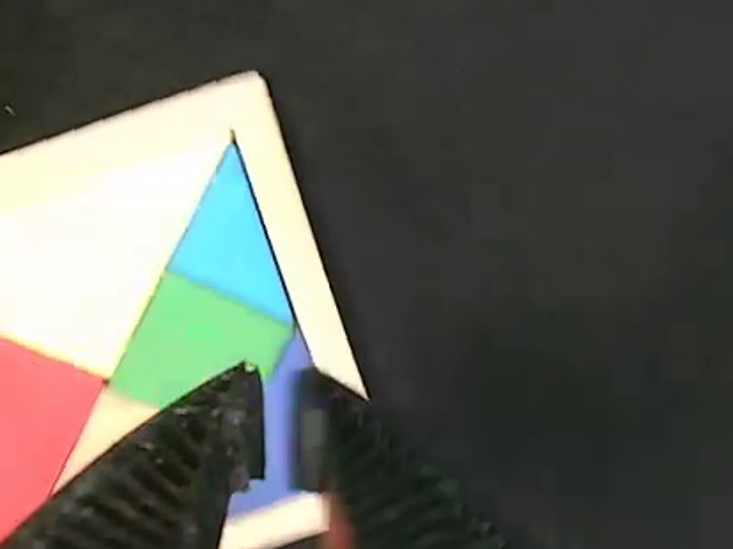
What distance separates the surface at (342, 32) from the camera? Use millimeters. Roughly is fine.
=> 209
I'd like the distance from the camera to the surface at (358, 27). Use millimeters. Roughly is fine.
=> 209
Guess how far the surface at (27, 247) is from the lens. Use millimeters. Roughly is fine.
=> 206
